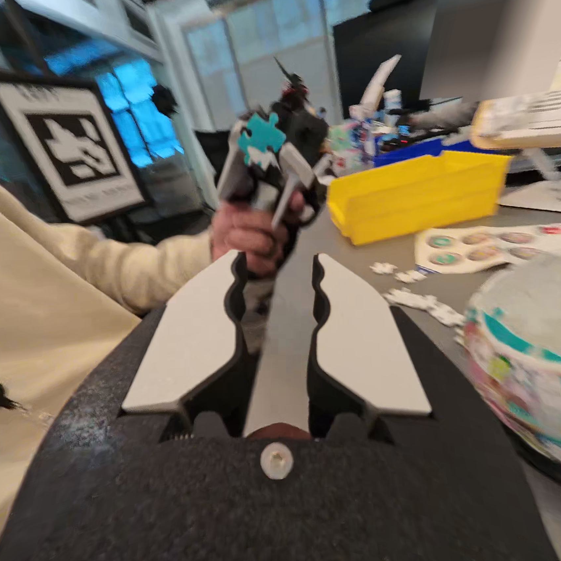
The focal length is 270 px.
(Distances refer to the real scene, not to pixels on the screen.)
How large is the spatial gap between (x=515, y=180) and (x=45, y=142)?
1058 millimetres

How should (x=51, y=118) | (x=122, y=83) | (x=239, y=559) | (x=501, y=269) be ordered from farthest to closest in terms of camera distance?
(x=122, y=83), (x=51, y=118), (x=501, y=269), (x=239, y=559)

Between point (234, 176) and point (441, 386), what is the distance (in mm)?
217

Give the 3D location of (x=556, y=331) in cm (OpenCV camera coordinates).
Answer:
(17.1, 3.1, 16.4)

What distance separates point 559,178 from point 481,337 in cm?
59.8

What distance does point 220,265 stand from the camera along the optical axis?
114 millimetres

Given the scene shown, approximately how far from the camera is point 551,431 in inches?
5.21

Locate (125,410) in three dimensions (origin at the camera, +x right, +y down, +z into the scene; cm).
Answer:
(-3.5, 3.0, 6.1)

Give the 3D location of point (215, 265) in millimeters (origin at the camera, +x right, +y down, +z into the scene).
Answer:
(-28, -7, 114)

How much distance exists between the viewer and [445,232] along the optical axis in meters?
0.48

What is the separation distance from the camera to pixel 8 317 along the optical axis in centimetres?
27.4

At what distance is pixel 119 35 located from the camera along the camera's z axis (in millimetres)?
3243

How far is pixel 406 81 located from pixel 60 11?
3579 mm

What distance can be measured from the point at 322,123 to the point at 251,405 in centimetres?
31.6

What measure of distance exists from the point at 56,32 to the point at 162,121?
1.50 m

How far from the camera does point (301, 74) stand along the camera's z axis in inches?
174.53

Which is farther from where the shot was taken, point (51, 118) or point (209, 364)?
point (51, 118)

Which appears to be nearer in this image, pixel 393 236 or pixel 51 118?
pixel 393 236

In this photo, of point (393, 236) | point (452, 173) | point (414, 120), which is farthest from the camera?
point (414, 120)

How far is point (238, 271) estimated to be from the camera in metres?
0.11

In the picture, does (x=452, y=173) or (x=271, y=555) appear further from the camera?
(x=452, y=173)

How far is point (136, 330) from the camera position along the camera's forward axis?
8.1 centimetres

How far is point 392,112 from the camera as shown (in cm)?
168.2
